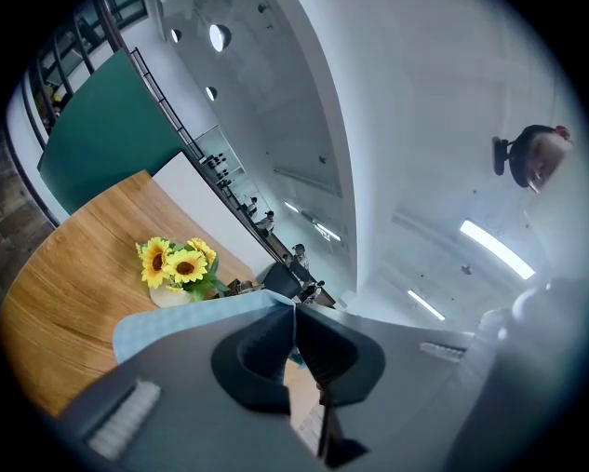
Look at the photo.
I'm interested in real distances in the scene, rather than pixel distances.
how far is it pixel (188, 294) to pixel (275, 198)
~605.3cm
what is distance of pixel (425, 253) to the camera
~247.8cm
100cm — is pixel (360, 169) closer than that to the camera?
no
